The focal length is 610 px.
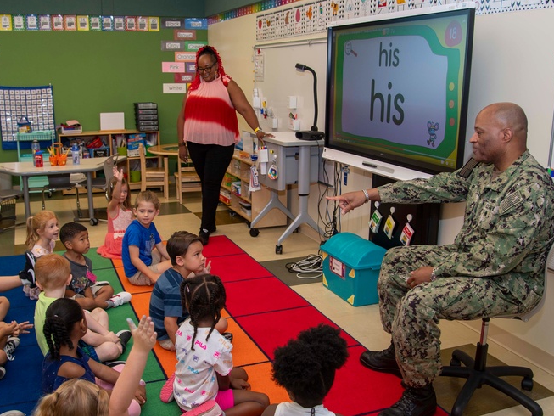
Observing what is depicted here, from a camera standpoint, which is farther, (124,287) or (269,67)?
(269,67)

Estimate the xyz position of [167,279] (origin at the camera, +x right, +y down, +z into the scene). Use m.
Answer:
(-0.61, 0.40, 3.38)

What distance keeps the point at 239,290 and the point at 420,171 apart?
1.61 meters

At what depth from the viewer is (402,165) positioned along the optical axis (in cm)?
426

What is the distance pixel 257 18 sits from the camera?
6976 mm

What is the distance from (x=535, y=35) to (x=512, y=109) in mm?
771

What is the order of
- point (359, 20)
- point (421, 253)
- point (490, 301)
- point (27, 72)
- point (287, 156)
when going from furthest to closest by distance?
point (27, 72) > point (287, 156) > point (359, 20) > point (421, 253) > point (490, 301)

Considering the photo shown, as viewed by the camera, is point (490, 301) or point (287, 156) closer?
point (490, 301)

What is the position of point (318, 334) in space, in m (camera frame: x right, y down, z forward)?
(0.15, 0.46, 2.19)

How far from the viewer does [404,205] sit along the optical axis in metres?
4.43

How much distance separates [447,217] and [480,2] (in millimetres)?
1386

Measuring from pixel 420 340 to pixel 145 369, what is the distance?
1.54 meters

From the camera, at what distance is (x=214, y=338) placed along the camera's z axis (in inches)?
108

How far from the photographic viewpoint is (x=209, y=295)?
8.88 feet

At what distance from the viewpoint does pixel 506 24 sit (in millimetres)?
3608

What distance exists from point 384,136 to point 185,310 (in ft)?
6.93

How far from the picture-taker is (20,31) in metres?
7.95

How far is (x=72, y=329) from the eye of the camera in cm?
262

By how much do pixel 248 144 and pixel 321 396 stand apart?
4610 millimetres

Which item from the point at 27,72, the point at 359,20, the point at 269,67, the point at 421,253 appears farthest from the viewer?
the point at 27,72

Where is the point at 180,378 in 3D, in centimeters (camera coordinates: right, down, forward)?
(-46, 81, 285)

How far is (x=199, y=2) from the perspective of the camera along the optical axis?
8.69 m

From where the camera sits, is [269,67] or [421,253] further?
[269,67]
